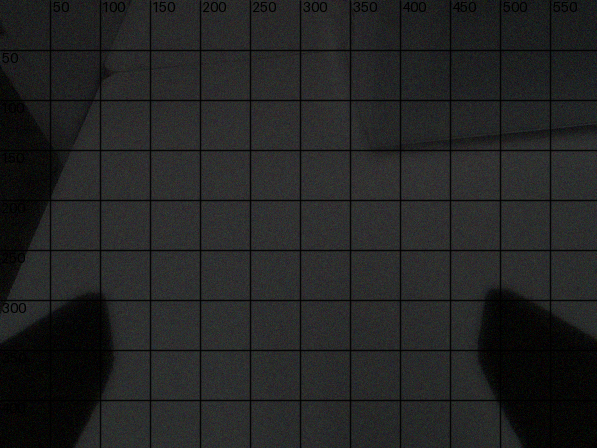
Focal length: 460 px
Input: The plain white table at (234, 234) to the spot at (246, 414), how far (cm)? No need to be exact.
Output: 18 cm.
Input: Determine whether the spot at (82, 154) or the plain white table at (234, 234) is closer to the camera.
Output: The plain white table at (234, 234).
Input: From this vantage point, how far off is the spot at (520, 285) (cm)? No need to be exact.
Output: 41 cm.
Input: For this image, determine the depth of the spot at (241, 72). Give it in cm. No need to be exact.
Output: 68 cm.
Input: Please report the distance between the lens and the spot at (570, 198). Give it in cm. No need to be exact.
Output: 47 cm.
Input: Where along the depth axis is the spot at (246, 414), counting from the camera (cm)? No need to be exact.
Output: 35 cm.
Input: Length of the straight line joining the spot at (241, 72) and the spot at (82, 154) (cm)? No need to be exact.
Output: 25 cm.
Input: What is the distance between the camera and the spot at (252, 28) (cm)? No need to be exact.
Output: 77 cm.
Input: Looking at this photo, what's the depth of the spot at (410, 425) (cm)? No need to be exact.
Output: 34 cm.
